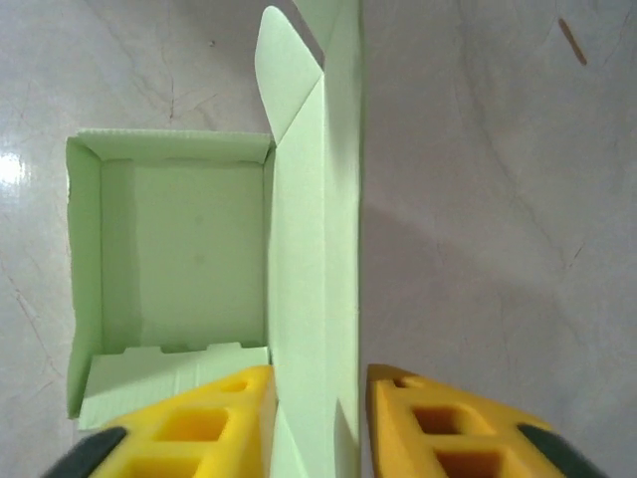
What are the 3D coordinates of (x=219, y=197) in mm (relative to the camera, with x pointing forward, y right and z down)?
(250, -60, -27)

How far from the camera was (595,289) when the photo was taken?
299 mm

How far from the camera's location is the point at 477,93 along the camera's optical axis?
28.2 cm

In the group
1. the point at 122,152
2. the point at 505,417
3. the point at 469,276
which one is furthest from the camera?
the point at 469,276

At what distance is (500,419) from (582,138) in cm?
31.1

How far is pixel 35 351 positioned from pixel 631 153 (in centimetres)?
44.4

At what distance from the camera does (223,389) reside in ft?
0.258

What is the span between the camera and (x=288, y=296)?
0.194m

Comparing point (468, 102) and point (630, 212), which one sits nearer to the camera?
point (468, 102)

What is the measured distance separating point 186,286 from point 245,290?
0.037 meters

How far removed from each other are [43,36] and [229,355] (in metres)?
0.220

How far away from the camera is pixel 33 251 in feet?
0.757

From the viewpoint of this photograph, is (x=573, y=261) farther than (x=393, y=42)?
Yes

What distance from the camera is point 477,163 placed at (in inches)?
11.09

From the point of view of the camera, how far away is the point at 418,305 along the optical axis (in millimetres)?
274

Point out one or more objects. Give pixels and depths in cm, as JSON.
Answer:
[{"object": "box", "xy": [189, 249], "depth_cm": 24.6}]

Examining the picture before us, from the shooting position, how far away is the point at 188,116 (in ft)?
0.809

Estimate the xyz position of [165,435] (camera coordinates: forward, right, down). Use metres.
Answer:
(0.066, -0.025, 0.033)
